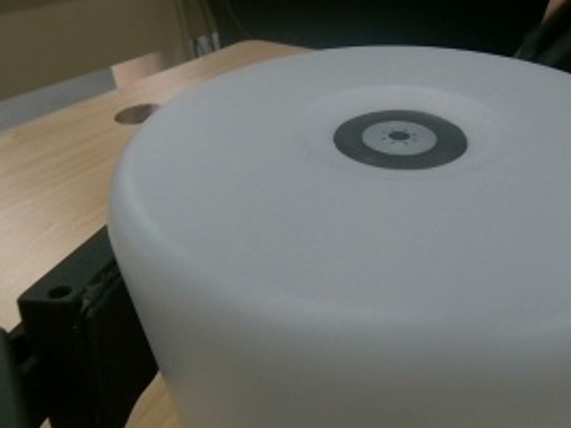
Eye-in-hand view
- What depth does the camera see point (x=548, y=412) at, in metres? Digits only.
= 0.042
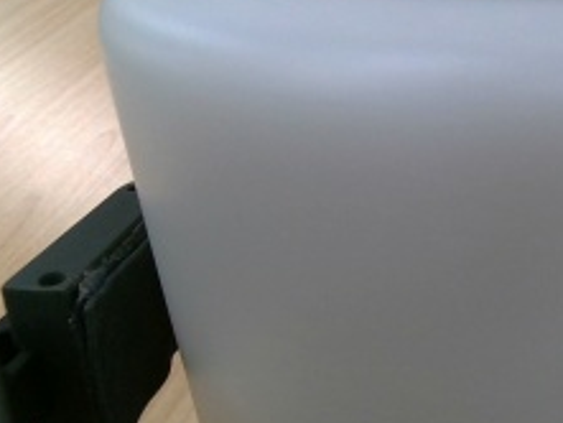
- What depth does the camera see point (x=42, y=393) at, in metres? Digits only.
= 0.075
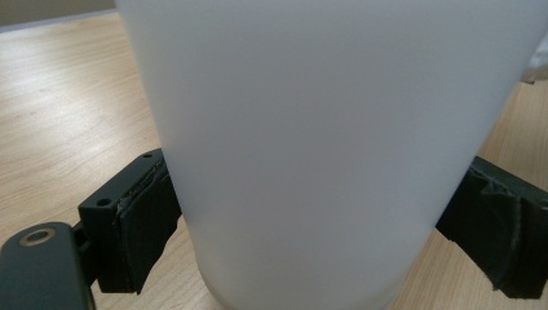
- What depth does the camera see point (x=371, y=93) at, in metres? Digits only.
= 0.044
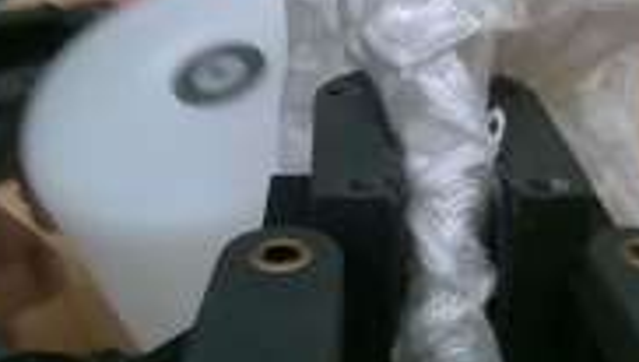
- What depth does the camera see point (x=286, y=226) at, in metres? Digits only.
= 0.076
